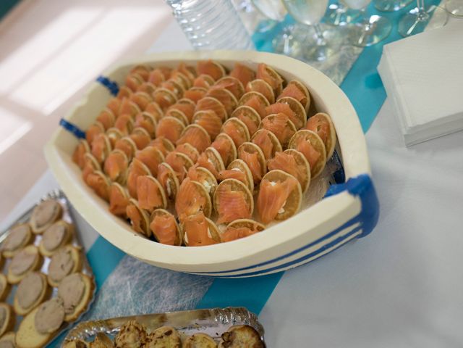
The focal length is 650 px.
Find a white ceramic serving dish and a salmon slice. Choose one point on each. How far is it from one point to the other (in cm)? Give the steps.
White ceramic serving dish: at (256, 248), depth ≈ 65.5 cm
Salmon slice: at (273, 197), depth ≈ 69.8 cm
Difference across the image ≈ 5.3 cm
Depth difference = 69.8 − 65.5 = 4.3 cm
Distance = √(difference across the image² + depth difference²) = √(5.3² + 4.3²) = 6.8 cm
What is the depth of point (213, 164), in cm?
77.0
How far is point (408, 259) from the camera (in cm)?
67.9
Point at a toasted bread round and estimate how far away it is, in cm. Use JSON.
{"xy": [292, 197], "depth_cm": 69.5}
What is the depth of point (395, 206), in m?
0.715
